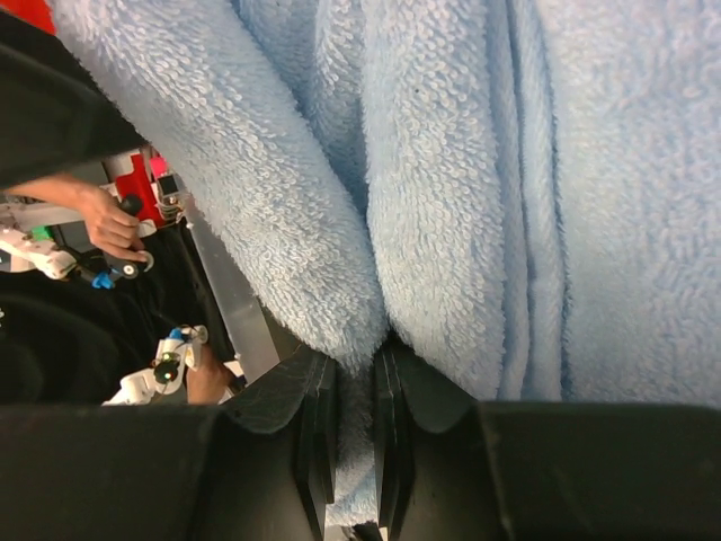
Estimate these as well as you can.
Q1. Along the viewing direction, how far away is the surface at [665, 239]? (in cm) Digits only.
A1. 7

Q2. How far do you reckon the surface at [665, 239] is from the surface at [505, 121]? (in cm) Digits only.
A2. 4

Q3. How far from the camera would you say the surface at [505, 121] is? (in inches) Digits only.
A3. 3

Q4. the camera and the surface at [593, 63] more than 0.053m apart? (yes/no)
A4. yes

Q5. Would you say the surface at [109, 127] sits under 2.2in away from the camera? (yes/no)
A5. no

